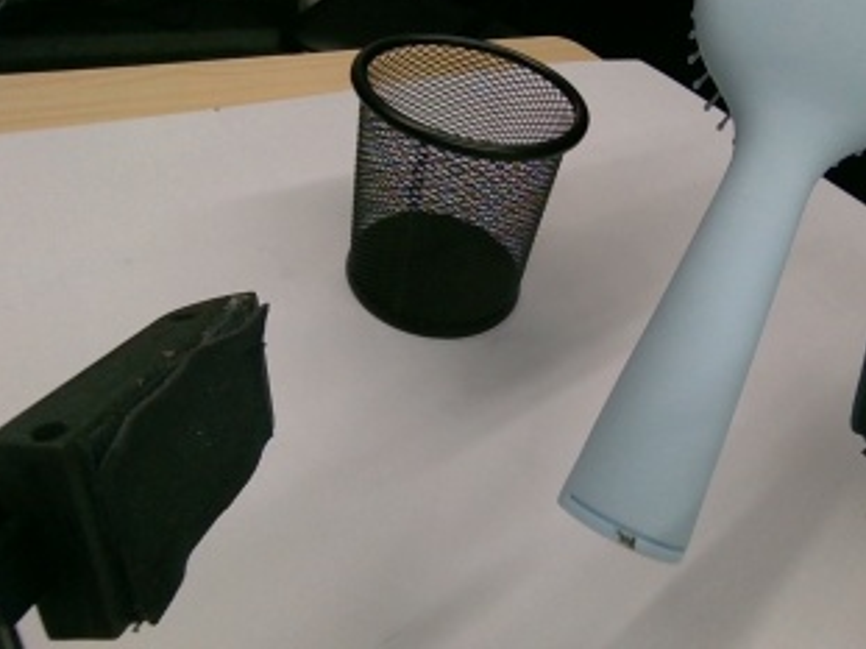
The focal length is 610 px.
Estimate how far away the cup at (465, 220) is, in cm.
26.3
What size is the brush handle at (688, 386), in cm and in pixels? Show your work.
Physical size ≈ 9.9 cm
Edge pixels: (613, 538), (804, 157)
Size in pixels = √((804 − 613)² + (538 − 157)²) = 426 px
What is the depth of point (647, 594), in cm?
21.1
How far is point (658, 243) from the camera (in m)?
0.366
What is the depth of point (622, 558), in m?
0.218
